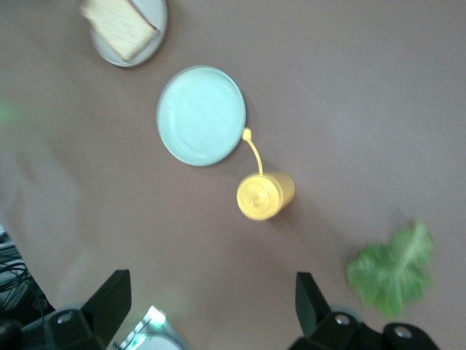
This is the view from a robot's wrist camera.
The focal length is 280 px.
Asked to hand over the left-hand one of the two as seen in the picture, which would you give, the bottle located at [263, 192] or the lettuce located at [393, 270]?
The bottle

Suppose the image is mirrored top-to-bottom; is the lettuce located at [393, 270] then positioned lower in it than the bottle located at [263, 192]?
No

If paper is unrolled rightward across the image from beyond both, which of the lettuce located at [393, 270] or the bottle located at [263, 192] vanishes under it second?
The lettuce

